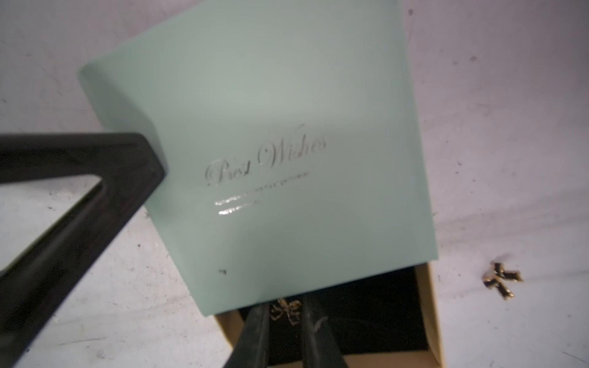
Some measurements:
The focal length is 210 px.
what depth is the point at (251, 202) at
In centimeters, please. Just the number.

7.2

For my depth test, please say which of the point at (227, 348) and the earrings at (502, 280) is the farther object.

point at (227, 348)

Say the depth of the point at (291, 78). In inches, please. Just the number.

2.5

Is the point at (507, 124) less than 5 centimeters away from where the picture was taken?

No.

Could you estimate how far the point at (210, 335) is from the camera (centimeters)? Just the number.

13.5

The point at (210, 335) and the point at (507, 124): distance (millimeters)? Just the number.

193

